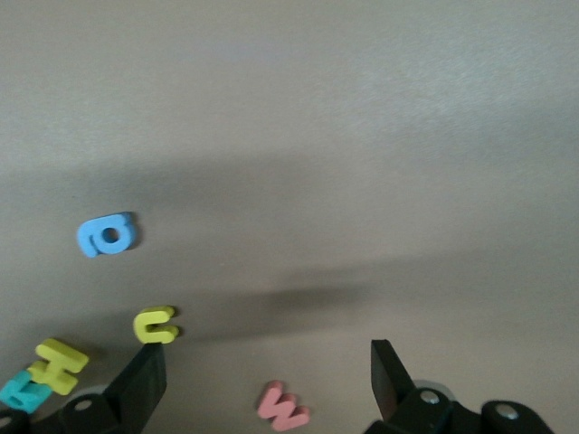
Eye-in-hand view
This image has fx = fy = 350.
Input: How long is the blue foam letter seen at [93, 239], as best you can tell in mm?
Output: 35 millimetres
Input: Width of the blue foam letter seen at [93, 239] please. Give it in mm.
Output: 24 millimetres
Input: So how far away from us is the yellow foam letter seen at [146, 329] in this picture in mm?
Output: 225 millimetres
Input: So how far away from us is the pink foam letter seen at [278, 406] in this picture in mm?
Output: 233 millimetres
